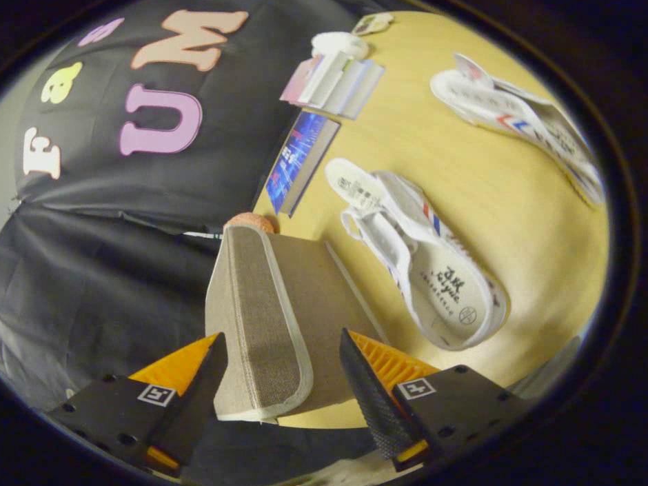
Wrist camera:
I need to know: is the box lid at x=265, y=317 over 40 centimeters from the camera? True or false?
false
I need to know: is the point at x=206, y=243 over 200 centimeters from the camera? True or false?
false
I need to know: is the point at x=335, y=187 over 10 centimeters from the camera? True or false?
true
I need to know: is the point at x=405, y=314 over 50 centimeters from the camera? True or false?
false
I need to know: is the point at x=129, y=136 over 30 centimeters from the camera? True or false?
true
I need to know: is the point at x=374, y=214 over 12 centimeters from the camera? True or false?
true
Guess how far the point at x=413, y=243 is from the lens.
Close to 19.1 centimeters.
